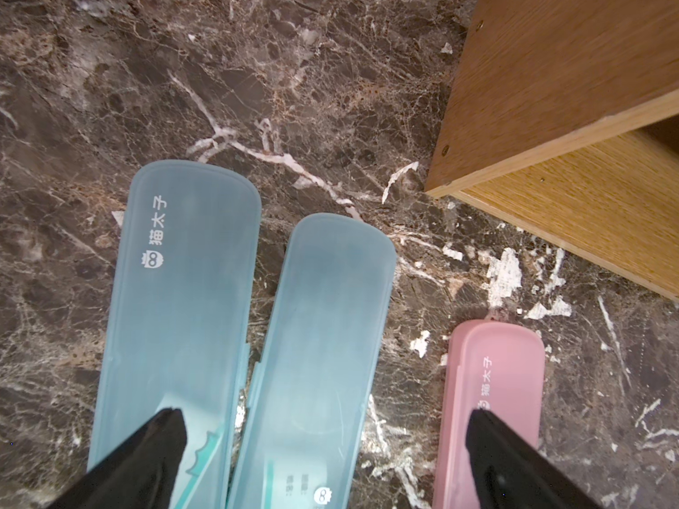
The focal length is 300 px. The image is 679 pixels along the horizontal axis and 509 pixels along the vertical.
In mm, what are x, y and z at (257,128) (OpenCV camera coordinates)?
(-56, -80, 201)

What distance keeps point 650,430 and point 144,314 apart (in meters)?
0.436

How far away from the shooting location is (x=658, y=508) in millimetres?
296

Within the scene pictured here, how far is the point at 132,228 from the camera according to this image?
16.2cm

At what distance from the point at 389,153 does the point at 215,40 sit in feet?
0.453

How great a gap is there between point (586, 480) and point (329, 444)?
9.68 inches

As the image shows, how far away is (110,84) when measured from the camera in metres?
0.177

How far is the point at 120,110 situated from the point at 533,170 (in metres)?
0.288

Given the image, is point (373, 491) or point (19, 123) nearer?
point (19, 123)

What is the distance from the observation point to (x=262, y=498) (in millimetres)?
178

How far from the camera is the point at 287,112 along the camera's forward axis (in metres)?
0.208

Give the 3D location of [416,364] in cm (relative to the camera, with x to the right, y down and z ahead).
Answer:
(5.7, 7.7, 22.9)

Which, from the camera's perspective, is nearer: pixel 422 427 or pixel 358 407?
pixel 358 407

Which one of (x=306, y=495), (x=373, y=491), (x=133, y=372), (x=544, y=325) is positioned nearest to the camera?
(x=133, y=372)

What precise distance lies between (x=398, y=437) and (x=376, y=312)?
9.4 cm

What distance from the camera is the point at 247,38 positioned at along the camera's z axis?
0.660 ft

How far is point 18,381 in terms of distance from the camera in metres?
0.160

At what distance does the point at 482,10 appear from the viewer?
238mm

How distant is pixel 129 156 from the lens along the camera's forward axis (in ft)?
0.588

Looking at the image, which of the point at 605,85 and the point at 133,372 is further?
the point at 133,372

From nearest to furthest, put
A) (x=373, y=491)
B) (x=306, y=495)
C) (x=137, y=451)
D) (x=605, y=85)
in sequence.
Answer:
1. (x=137, y=451)
2. (x=605, y=85)
3. (x=306, y=495)
4. (x=373, y=491)

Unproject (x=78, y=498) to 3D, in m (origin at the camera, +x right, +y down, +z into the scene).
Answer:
(-0.053, 0.047, 0.059)

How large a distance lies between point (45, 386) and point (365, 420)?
19.8cm
